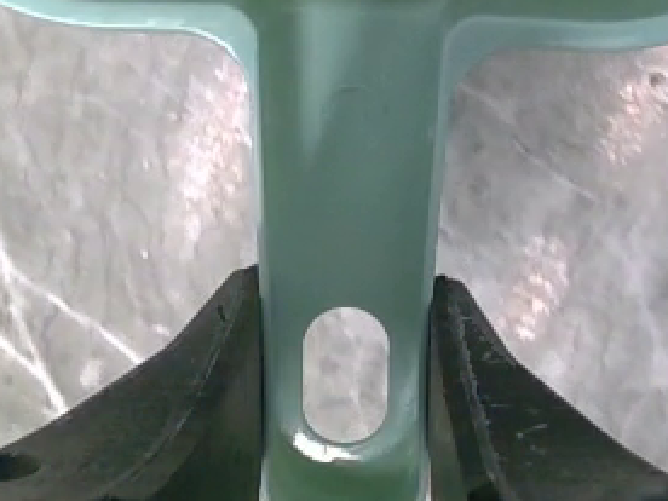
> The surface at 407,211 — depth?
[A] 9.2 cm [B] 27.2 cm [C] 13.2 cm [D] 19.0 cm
C
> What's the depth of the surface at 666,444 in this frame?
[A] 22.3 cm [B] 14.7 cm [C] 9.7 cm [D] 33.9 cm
A
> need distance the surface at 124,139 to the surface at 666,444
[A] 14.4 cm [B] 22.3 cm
A
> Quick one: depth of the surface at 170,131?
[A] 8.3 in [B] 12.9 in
A
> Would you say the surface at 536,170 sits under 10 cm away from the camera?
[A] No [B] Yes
A
